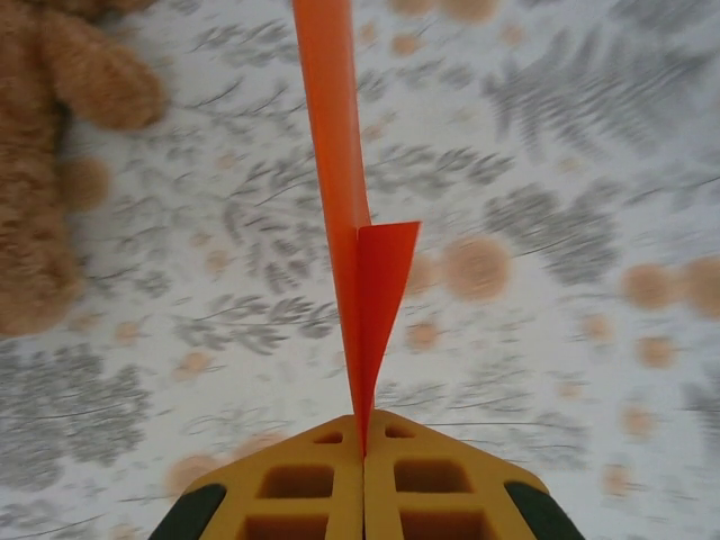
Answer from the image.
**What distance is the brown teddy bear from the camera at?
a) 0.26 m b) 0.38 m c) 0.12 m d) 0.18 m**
a

